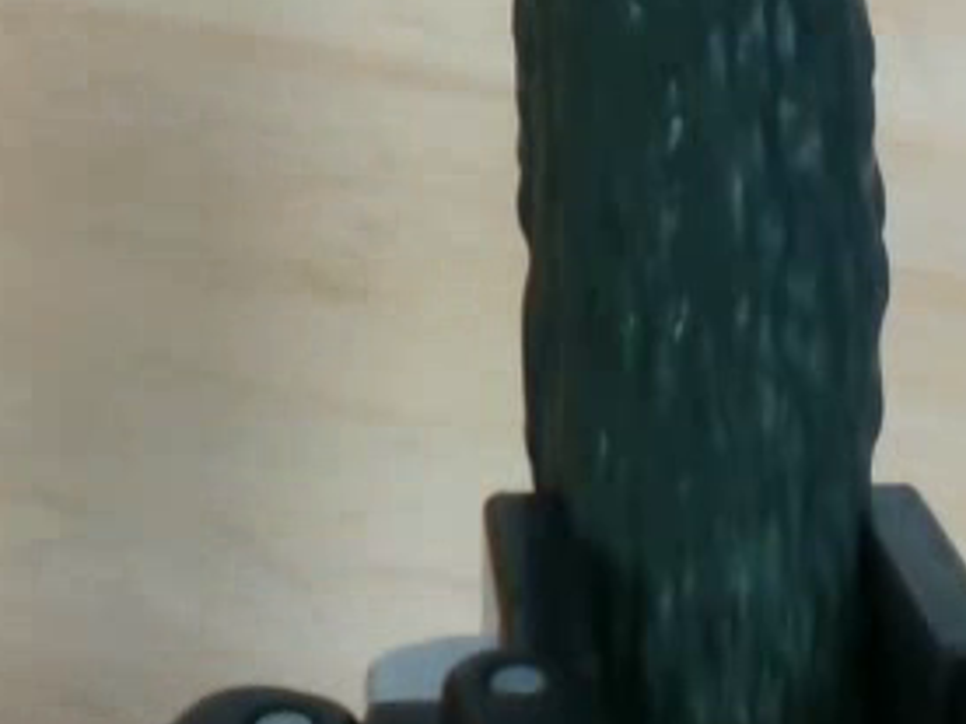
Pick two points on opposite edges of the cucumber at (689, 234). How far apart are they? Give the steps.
Real size ≈ 3.0 cm
Opposite edges: (530, 239), (880, 230)
Size in the image = sqrt((880 - 530)^2 + (239 - 230)^2) = 350 px
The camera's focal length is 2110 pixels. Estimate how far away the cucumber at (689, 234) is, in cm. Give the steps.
Distance = focal length * real size / size in the image = 2110 * 3.0 / 350 = 18.1 cm
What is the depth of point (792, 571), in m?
0.173
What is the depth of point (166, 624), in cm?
36.2
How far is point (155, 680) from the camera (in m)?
0.359
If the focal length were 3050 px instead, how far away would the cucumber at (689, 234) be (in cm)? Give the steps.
Distance = focal length * real size / size in the image = 3050 * 3.0 / 350 = 26.1 cm
